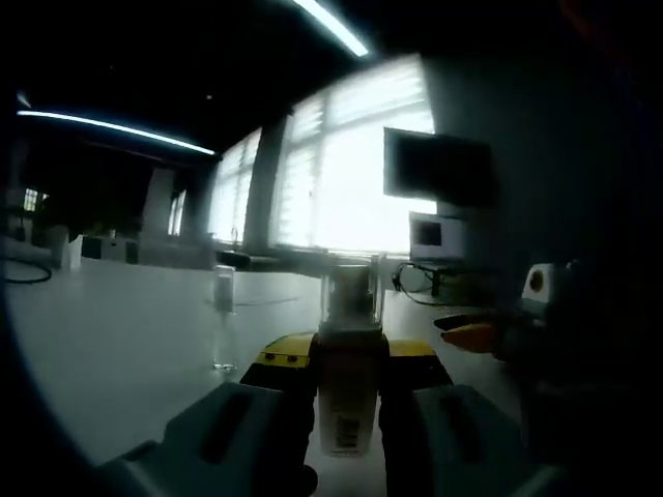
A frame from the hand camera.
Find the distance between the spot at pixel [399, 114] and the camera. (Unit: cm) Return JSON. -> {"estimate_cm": 153.6}
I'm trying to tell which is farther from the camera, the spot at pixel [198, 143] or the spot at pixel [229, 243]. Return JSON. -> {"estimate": "spot at pixel [198, 143]"}
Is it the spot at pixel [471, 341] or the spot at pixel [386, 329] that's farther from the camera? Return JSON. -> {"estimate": "spot at pixel [386, 329]"}
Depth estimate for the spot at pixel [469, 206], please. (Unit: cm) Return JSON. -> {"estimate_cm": 95.5}
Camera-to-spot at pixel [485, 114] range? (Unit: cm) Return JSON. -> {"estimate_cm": 106.3}
